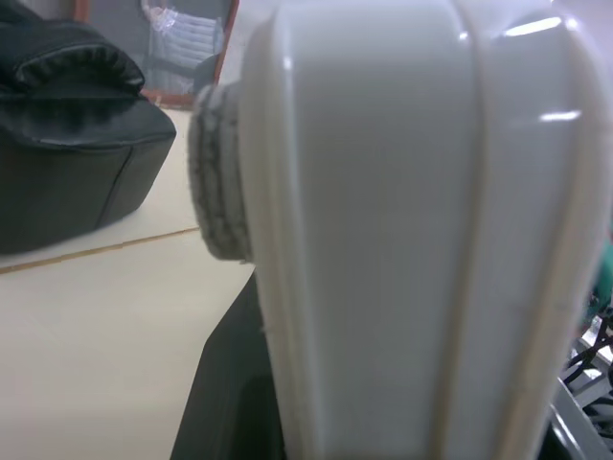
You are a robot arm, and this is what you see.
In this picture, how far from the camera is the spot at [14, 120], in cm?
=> 25.9 centimeters.
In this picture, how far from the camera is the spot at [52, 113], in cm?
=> 27.4 centimeters.
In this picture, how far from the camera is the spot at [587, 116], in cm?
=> 4.7 centimeters.
